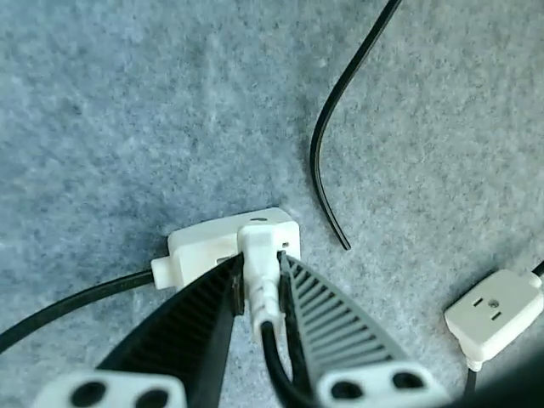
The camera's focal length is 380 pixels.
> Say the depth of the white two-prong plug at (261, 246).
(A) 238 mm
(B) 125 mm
(B)
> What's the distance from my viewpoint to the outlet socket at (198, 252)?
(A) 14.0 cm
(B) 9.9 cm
(A)
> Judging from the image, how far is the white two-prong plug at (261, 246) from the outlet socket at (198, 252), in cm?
2.8 cm
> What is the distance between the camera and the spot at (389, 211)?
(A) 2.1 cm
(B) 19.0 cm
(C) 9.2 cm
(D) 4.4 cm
(B)
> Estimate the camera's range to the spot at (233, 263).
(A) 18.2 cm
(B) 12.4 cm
(B)
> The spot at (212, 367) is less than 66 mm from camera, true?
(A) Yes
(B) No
(B)
